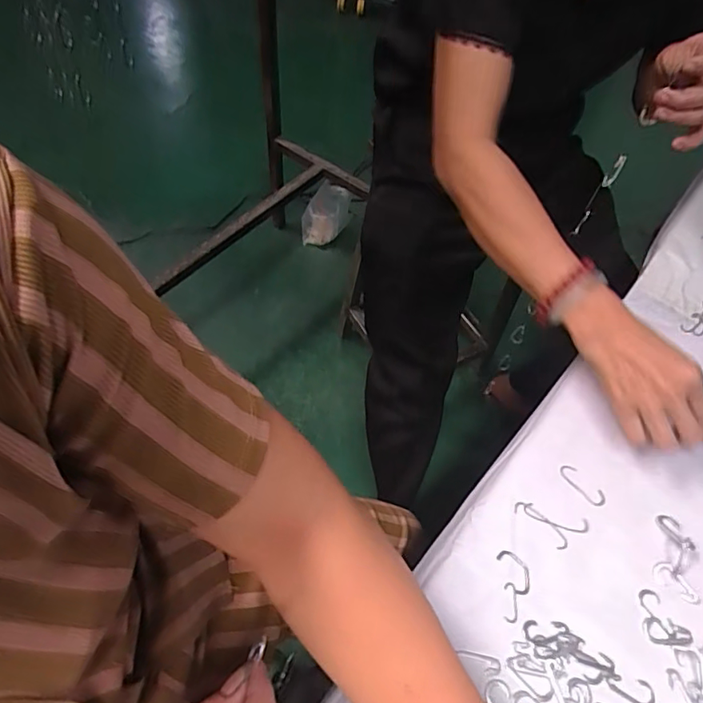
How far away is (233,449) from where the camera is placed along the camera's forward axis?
26.1 centimetres

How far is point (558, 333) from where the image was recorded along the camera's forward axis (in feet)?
3.38

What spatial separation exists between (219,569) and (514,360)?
0.84 m

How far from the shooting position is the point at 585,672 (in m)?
0.38

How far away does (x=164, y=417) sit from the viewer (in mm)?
237

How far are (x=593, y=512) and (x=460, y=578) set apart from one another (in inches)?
5.44

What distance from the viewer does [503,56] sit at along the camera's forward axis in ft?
1.56

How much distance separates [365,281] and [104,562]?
694mm

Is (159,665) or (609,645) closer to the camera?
(159,665)

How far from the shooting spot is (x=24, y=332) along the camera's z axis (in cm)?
18.5

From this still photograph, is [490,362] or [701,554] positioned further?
[490,362]

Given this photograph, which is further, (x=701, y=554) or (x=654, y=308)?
(x=654, y=308)

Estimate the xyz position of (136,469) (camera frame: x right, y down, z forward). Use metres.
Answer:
(-0.098, 0.054, 0.238)

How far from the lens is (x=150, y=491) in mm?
248

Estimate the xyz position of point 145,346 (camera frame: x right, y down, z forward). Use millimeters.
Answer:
(-90, -2, 229)

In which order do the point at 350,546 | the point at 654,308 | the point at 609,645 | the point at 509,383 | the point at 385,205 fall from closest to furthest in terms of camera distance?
1. the point at 350,546
2. the point at 609,645
3. the point at 654,308
4. the point at 385,205
5. the point at 509,383

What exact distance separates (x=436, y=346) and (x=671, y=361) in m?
0.48

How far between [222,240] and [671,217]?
91.6 cm

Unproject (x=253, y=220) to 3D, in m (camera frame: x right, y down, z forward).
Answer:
(-0.237, -0.319, 1.270)

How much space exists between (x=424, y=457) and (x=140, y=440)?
822 millimetres

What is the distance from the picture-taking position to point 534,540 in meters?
0.44

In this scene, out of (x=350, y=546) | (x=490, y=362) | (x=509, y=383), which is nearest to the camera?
(x=350, y=546)

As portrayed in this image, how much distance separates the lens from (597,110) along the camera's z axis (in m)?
0.79
